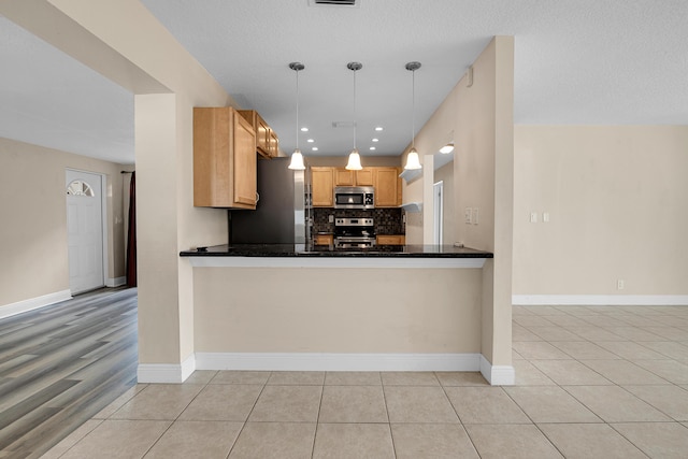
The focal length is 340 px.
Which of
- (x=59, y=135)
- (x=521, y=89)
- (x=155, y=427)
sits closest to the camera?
(x=155, y=427)

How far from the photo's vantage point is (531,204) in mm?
4387

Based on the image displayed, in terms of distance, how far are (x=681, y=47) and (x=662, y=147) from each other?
2.66 m

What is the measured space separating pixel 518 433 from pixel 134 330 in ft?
12.0

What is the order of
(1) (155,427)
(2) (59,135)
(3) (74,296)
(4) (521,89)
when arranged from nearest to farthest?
(1) (155,427), (4) (521,89), (2) (59,135), (3) (74,296)

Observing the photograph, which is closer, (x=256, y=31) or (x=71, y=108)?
(x=256, y=31)

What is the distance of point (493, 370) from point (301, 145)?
4310mm

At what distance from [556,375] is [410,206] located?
271 cm

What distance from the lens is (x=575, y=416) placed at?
6.48ft

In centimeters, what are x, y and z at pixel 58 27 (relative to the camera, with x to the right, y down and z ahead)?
(-129, -91, 152)

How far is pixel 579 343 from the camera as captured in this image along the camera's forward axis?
123 inches

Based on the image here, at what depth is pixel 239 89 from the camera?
3.13 meters

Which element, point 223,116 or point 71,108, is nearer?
point 223,116

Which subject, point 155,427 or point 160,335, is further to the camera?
point 160,335

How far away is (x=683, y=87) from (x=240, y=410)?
464cm

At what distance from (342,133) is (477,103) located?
2.43m

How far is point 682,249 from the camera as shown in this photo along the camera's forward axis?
442 centimetres

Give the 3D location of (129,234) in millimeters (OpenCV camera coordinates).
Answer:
(-3959, 99, 6207)

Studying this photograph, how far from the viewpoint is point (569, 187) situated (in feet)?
14.4

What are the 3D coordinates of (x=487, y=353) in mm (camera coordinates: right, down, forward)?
(1043, 898, 2443)

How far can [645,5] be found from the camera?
1.94m

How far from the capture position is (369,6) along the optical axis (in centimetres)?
196

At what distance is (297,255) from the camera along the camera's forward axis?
235 cm
